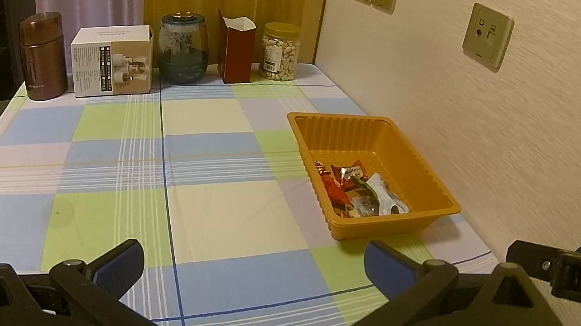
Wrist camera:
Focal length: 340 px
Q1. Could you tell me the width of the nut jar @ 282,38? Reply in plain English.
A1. The physical width of the nut jar @ 282,38 comes out to 9.1 cm.

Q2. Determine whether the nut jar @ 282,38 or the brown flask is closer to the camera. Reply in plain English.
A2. Of the nut jar @ 282,38 and the brown flask, nearest the camera position is the brown flask.

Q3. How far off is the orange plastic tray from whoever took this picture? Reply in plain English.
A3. The depth of the orange plastic tray is 61.2 cm.

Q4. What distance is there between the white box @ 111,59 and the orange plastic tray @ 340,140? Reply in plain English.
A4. From the white box @ 111,59 to the orange plastic tray @ 340,140 it is 50.9 cm.

